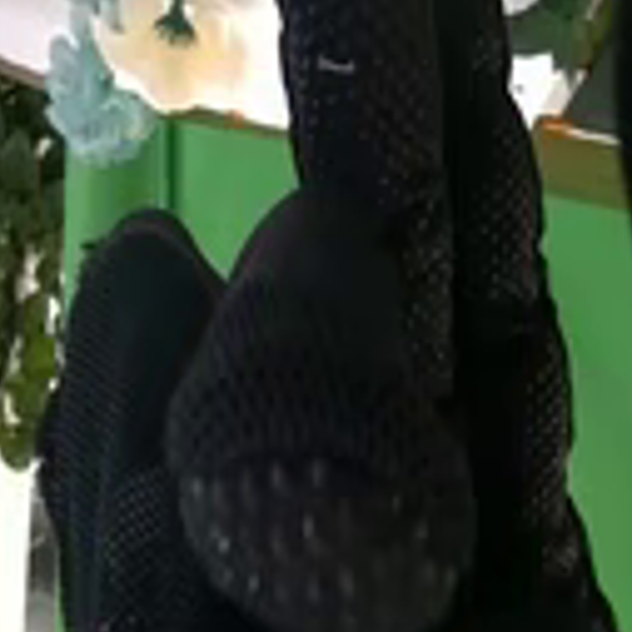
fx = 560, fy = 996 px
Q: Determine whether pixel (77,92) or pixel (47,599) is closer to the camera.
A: pixel (77,92)
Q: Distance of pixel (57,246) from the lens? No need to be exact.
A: about 277 cm
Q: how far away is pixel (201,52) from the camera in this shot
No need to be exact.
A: about 18 cm
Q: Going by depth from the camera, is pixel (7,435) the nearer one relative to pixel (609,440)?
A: no
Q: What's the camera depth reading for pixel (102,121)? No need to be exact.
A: about 21 cm
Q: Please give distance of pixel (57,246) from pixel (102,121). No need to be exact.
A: about 280 cm
